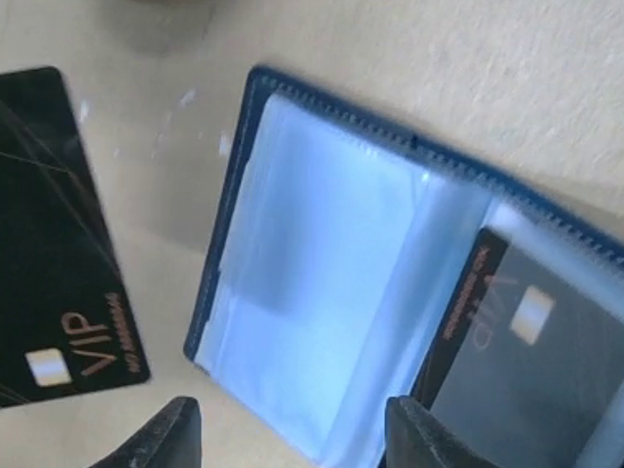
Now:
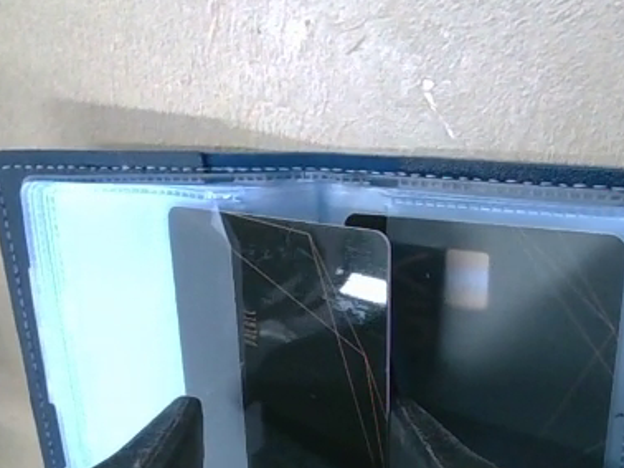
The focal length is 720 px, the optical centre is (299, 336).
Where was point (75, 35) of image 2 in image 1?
out of view
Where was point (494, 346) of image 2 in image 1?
moved
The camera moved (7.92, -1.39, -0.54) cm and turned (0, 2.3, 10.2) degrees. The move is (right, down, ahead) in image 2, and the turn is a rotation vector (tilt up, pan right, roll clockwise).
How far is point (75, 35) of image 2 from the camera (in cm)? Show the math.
Same point in image 1: out of view, so can't triangulate
Depth by eye ≈ 17.5 cm
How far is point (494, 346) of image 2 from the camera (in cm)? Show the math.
Same point in image 1: it moved, so can't triangulate
Depth by eye ≈ 13.2 cm
